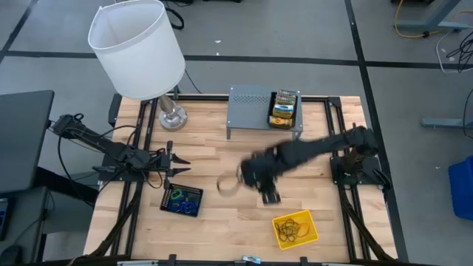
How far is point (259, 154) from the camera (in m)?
0.650
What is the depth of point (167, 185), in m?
0.853
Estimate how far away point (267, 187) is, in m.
0.734
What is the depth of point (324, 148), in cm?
61.1
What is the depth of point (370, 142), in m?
0.666
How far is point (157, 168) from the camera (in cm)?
83.5
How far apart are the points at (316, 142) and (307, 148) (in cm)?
3.2
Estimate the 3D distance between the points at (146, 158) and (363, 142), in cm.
66.0
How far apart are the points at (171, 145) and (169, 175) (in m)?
0.111
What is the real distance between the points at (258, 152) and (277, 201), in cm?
16.6
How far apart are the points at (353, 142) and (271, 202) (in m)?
0.285
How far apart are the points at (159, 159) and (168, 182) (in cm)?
9.2
